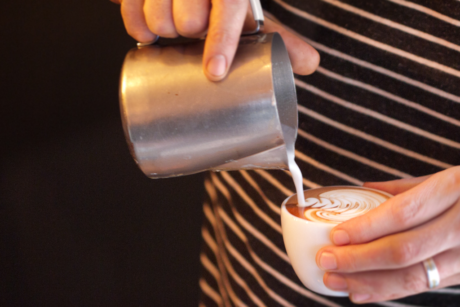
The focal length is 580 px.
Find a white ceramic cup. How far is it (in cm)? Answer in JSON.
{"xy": [320, 230], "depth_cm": 40.0}
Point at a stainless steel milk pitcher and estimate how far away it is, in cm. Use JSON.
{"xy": [209, 109], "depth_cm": 36.2}
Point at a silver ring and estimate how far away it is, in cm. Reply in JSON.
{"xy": [432, 273], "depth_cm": 38.2}
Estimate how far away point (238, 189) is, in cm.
55.0
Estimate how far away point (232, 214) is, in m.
0.558
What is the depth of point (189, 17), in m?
0.363
